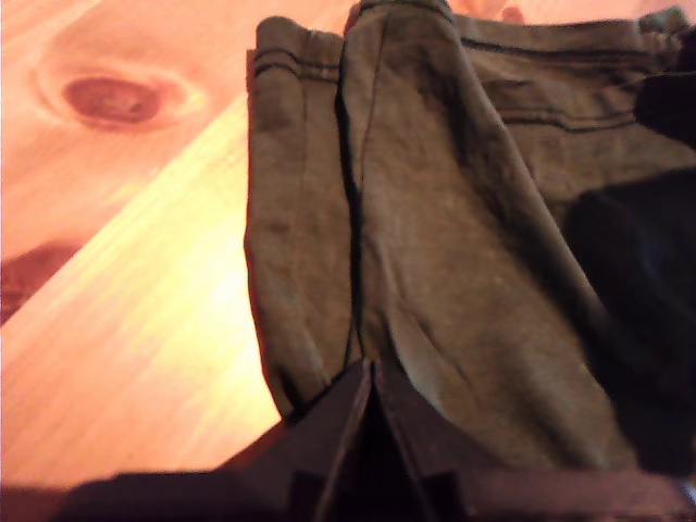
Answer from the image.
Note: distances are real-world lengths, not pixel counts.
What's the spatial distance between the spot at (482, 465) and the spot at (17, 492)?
~3.9 inches
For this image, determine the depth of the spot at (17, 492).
Roughly 4.2 inches from the viewpoint.
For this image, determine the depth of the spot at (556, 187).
Looks like 6.7 inches.
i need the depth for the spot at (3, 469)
Around 4.2 inches.
